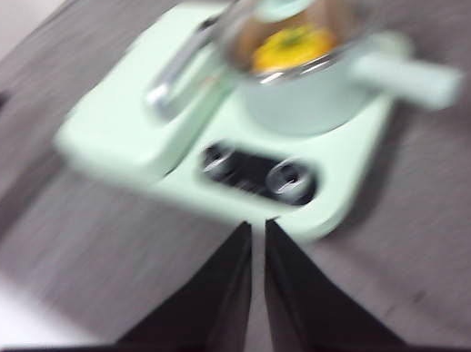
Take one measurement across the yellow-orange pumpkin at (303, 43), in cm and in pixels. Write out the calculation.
Real size ≈ 8.5 cm
Edge pixels: (253, 57), (331, 36)
Apparent size = √((331 - 253)² + (57 - 36)²) = 81 px
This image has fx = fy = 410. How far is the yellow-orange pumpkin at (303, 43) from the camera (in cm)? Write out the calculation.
Distance from the camera = focal length × real size / apparent size = 410 × 8.5 / 81 = 43.0 cm
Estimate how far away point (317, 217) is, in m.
0.35
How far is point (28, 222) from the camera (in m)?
0.53
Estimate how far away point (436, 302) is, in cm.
33.4
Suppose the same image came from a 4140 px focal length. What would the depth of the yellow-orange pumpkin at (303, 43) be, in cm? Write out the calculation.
Distance from the camera = focal length × real size / apparent size = 4140 × 8.5 / 81 = 434.4 cm
